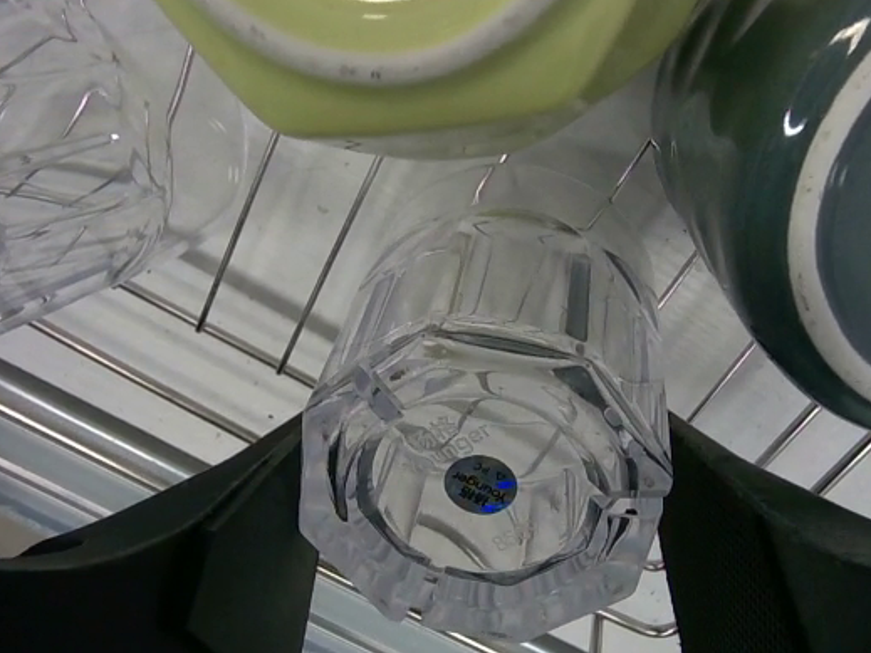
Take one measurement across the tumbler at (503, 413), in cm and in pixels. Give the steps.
Actual size ≈ 6.4 cm
Opposite edges: (302, 435), (663, 396)
Size in pixels = √((663 − 302)² + (435 − 396)²) = 363 px
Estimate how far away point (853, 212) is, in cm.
8.6
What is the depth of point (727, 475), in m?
0.101
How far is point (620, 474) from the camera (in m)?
0.111
